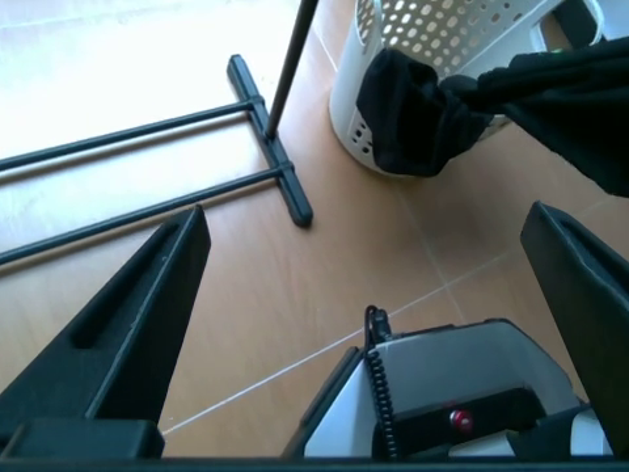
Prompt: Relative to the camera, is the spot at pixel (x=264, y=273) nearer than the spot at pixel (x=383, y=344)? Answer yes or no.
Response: No.

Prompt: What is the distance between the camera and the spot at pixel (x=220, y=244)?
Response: 835 mm.

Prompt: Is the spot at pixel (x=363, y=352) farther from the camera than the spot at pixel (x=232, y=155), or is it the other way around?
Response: The spot at pixel (x=232, y=155).

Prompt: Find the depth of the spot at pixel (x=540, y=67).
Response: 611 mm.

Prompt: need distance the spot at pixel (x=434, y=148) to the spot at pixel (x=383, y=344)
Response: 306 mm.

